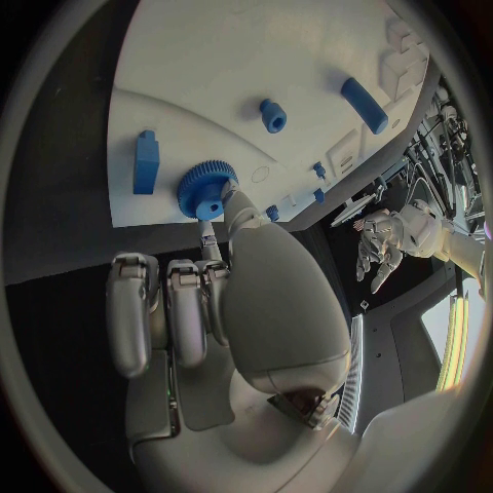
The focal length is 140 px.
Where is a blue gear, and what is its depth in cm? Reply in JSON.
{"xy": [199, 192], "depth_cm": 11.5}
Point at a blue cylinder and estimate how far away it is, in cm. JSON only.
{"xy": [274, 118], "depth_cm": 6.2}
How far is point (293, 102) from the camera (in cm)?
6.9
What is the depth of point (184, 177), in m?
0.106
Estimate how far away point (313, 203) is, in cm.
35.4
